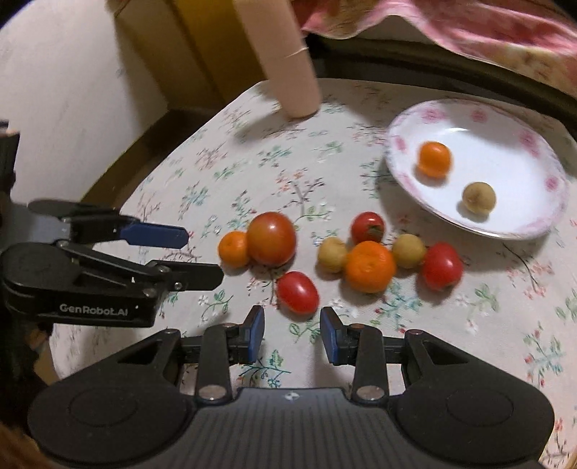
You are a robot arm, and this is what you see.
(1) how much behind the red tomato at pixel [298, 292] is the surface at [345, 167]
Solution: About 2.9 inches.
(2) How much distance separates the camera from the desk at pixel [469, 318]?
Solution: About 6.0 inches.
(3) What's the depth to the surface at [305, 91]?
Solution: About 11.5 inches.
(4) Between the surface at [377, 360] and the surface at [275, 356], how much farther out is the latter?
Solution: About 4.5 inches.
